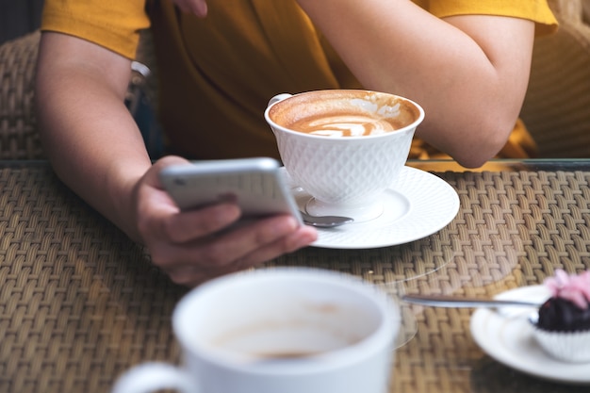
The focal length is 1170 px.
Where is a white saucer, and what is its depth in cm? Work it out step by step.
Pixel: (398, 216)
Endpoints: (311, 244), (458, 197)
Span in the image = √((458 − 311)² + (244 − 197)²) = 154 px
True span ≈ 11.4 cm
Depth = focal length × true span / span in the image = 1170 × 11.4 / 154 = 86.6 cm
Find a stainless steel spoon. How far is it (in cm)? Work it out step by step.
Pixel: (465, 302)
Endpoints: (401, 299), (540, 304)
Span in the image = √((540 − 401)² + (304 − 299)²) = 139 px
True span ≈ 9.0 cm
Depth = focal length × true span / span in the image = 1170 × 9.0 / 139 = 75.8 cm
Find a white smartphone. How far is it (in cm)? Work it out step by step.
Pixel: (231, 186)
Endpoints: (161, 178), (291, 193)
Span in the image = √((291 − 161)² + (193 − 178)²) = 131 px
True span ≈ 7.6 cm
Depth = focal length × true span / span in the image = 1170 × 7.6 / 131 = 67.9 cm
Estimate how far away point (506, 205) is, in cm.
90.2
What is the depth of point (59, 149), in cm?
96.6
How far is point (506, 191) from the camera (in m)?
0.925
